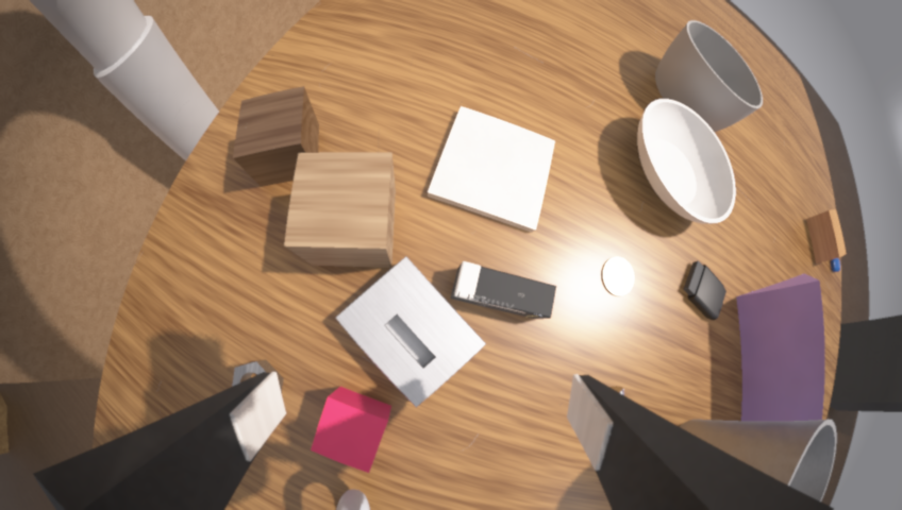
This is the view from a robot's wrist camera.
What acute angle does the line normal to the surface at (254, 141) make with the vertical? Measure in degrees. 0°.
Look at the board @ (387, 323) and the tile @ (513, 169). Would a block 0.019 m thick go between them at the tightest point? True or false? True.
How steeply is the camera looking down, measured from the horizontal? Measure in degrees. 76°.
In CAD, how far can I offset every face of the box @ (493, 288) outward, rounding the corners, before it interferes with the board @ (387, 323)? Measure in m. 0.005 m.
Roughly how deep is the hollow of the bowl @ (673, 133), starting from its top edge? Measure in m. 0.027 m.
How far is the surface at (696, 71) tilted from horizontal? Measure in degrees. 89°.
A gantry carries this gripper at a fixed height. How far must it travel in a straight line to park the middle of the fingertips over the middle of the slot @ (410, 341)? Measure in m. 0.017 m.
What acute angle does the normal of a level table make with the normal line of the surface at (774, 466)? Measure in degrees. 83°.
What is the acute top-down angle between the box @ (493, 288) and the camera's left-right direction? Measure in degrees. 14°.
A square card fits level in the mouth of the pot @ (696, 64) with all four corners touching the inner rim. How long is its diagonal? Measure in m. 0.096 m.
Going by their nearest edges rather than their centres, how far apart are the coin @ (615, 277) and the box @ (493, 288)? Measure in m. 0.043 m.
